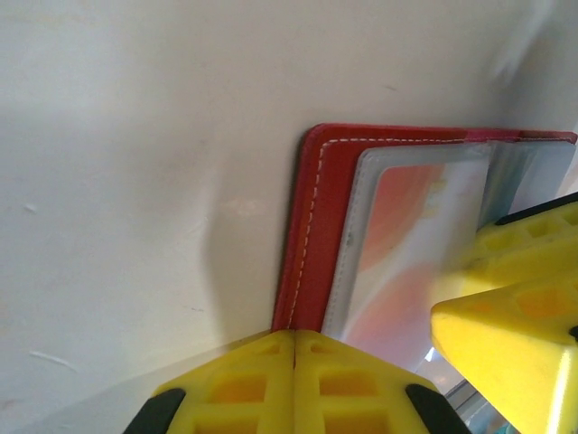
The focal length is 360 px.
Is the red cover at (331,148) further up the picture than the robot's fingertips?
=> Yes.
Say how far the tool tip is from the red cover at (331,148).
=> About 5.4 centimeters.
